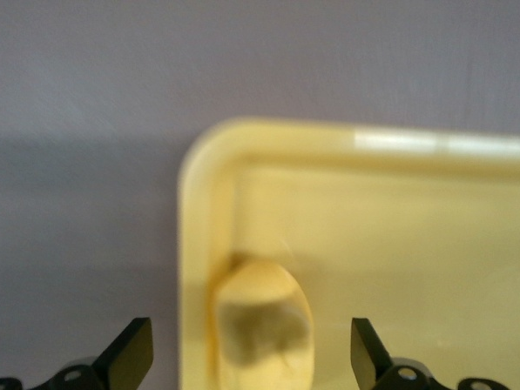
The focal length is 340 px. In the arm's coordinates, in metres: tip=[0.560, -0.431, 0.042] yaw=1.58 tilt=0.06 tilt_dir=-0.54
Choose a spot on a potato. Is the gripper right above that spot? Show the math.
Potato: pixel (263, 340)
Spot straight below the gripper: (254, 329)
Offset right in the picture ≈ 0.004 m
Offset up in the picture ≈ -0.007 m
Picture right, in the arm's axes = (cos(yaw), sin(yaw)) = (cos(1.58), sin(1.58)) = (-0.009, 1.000)
Picture up, in the arm's axes = (-sin(yaw), cos(yaw)) = (-1.000, -0.009)
Move = offset right × picture right + offset up × picture up = 0.004 × (-0.009, 1.000) + (-0.007) × (-1.000, -0.009) = (0.007, 0.004) m
New position = tip + move = (0.560, -0.431) + (0.007, 0.004) = (0.567, -0.427) m
Length of the move = √(0.007² + 0.004²) = 0.008 m
Lined up (within 0.02 m)? 0.008 < 0.02, so yes
